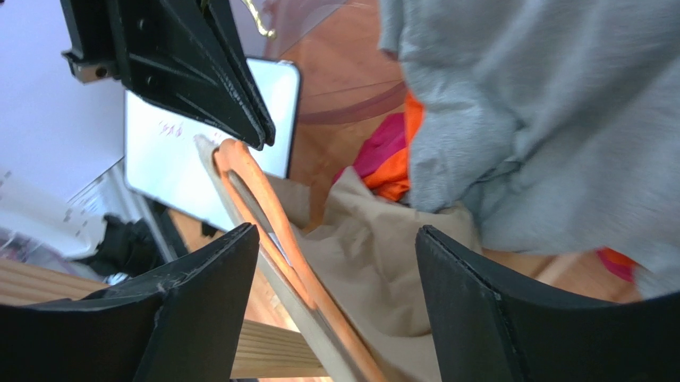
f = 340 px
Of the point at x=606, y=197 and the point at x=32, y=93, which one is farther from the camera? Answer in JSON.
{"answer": "point at x=32, y=93"}

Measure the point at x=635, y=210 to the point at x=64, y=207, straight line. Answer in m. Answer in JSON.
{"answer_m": 0.607}

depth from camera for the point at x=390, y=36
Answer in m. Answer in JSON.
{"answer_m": 0.398}

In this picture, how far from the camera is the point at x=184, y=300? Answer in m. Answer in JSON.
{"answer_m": 0.082}

